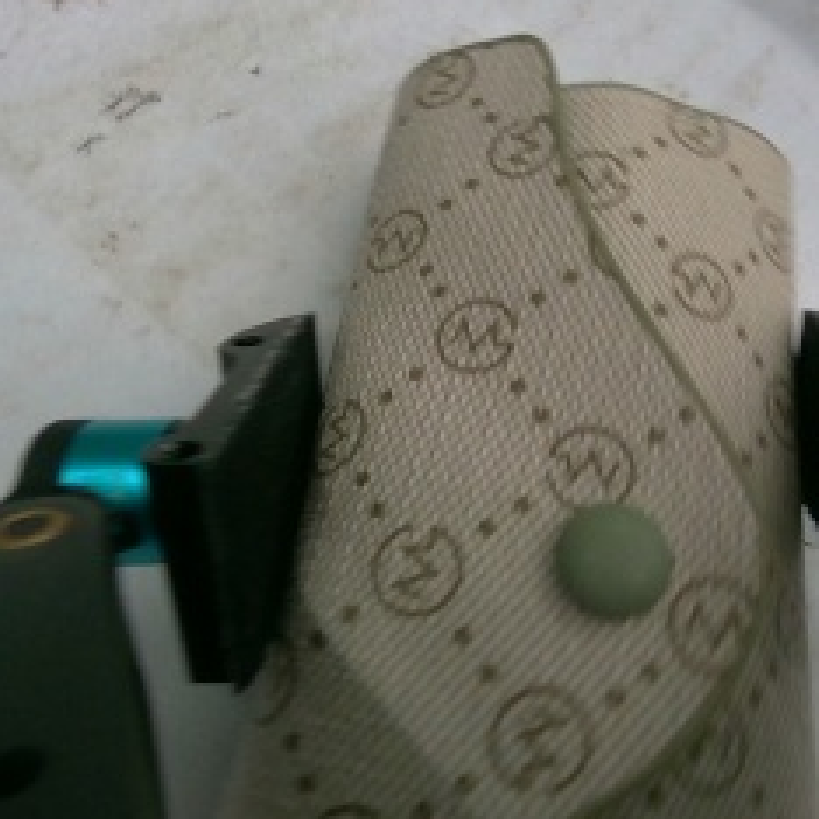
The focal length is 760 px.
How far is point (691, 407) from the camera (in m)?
0.080
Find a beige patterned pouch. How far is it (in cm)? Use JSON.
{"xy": [544, 516], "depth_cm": 7.5}
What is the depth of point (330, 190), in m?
0.122
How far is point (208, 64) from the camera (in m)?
0.129
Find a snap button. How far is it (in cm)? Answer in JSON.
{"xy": [614, 558], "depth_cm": 7.2}
